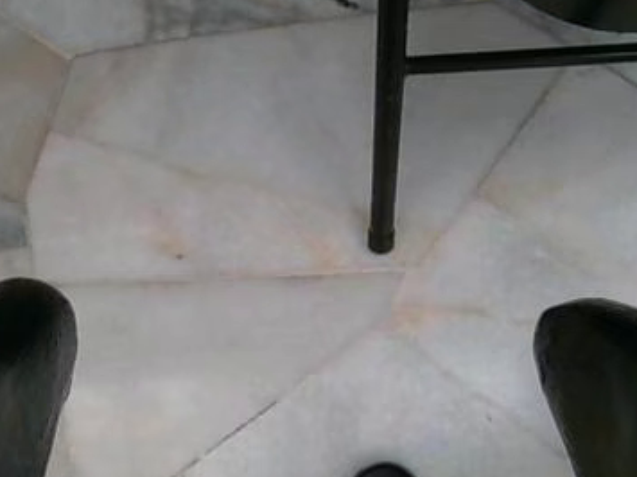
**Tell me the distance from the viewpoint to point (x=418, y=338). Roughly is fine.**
It's about 0.65m away.

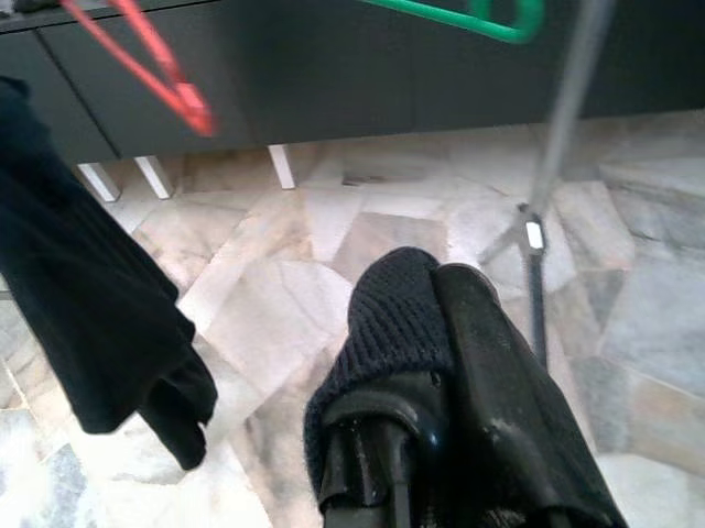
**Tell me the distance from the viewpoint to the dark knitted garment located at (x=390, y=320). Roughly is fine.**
It's about 0.07m away.

